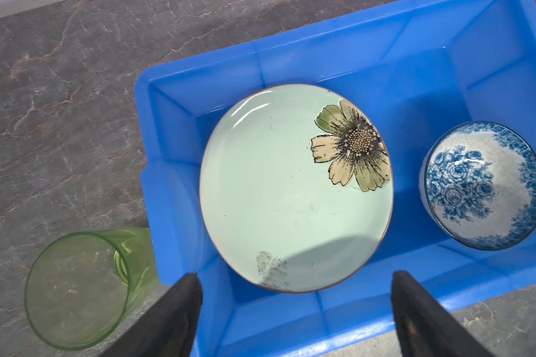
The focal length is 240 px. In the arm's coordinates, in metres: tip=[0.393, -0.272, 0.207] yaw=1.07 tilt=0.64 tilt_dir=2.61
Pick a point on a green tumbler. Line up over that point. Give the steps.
Green tumbler: at (73, 288)
Spot straight below the gripper: (285, 232)
Gap right in the image ≈ -0.171 m
Gap up in the image ≈ -0.032 m
Image right, in the arm's axes = (cos(yaw), sin(yaw)) = (cos(1.07), sin(1.07)) = (0.480, 0.877)
Image up, in the arm's axes = (-sin(yaw), cos(yaw)) = (-0.877, 0.480)
Move = gap right × image right + gap up × image up = -0.171 × (0.480, 0.877) + (-0.032) × (-0.877, 0.480) = (-0.054, -0.165) m
Target = tip + move = (0.393, -0.272) + (-0.054, -0.165) = (0.339, -0.437) m
Distance to move = √((-0.054)² + (-0.165)²) = 0.174 m
Lined up before moving (within 0.02 m)? 0.174 ≥ 0.02, so no
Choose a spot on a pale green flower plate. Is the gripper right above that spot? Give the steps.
Pale green flower plate: at (277, 193)
Spot straight below the gripper: (285, 232)
Gap right in the image ≈ -0.009 m
Gap up in the image ≈ 0.036 m
Image right, in the arm's axes = (cos(yaw), sin(yaw)) = (cos(1.07), sin(1.07)) = (0.480, 0.877)
Image up, in the arm's axes = (-sin(yaw), cos(yaw)) = (-0.877, 0.480)
Move = gap right × image right + gap up × image up = -0.009 × (0.480, 0.877) + 0.036 × (-0.877, 0.480) = (-0.036, 0.009) m
Target = tip + move = (0.393, -0.272) + (-0.036, 0.009) = (0.357, -0.263) m
Distance to move = √((-0.036)² + 0.009²) = 0.037 m
Lined up (within 0.02 m)? 0.037 ≥ 0.02, so no
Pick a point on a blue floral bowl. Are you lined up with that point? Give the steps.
Blue floral bowl: at (481, 186)
Spot straight below the gripper: (285, 232)
Gap right in the image ≈ 0.223 m
Gap up in the image ≈ 0.043 m
Image right, in the arm's axes = (cos(yaw), sin(yaw)) = (cos(1.07), sin(1.07)) = (0.480, 0.877)
Image up, in the arm's axes = (-sin(yaw), cos(yaw)) = (-0.877, 0.480)
Move = gap right × image right + gap up × image up = 0.223 × (0.480, 0.877) + 0.043 × (-0.877, 0.480) = (0.069, 0.216) m
Target = tip + move = (0.393, -0.272) + (0.069, 0.216) = (0.462, -0.056) m
Distance to move = √(0.069² + 0.216²) = 0.227 m
Lined up (within 0.02 m)? 0.227 ≥ 0.02, so no
